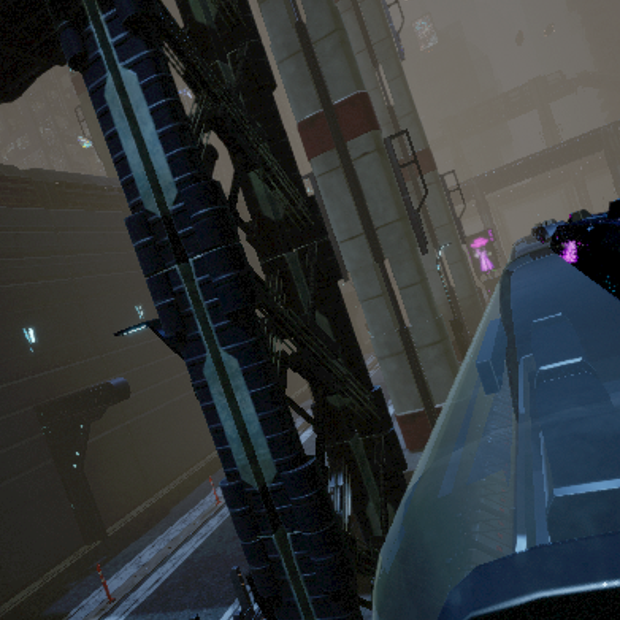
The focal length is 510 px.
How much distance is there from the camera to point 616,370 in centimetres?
656

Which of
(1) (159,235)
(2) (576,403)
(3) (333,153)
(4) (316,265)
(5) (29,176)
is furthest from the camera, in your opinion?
(5) (29,176)

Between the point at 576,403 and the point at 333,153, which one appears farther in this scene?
the point at 333,153

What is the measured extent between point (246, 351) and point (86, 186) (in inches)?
820

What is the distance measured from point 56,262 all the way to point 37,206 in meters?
2.57

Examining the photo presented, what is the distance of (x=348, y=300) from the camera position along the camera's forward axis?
44040mm

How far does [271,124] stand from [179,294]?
339 centimetres

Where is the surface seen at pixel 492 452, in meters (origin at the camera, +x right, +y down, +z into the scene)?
(4.06, 3.17, 11.06)

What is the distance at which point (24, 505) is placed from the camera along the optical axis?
52.6 ft

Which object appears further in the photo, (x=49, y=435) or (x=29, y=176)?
(x=29, y=176)

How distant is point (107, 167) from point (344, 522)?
29.0m

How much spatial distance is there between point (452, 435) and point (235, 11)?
11.7 m

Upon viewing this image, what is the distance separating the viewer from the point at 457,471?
1256 cm

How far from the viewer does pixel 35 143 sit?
191ft

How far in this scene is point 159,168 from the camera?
5184 mm

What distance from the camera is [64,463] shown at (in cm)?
1686

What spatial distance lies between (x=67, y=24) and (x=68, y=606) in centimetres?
1329

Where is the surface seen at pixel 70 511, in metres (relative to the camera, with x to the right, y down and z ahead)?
(-7.99, 6.76, 17.26)

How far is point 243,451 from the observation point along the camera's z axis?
530 centimetres

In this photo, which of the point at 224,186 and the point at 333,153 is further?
the point at 224,186

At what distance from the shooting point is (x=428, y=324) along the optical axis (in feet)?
46.4

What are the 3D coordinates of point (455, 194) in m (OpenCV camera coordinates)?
(16.37, -12.90, 56.20)

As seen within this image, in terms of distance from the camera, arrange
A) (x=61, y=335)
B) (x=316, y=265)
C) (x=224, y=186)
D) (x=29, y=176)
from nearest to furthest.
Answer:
1. (x=316, y=265)
2. (x=61, y=335)
3. (x=29, y=176)
4. (x=224, y=186)
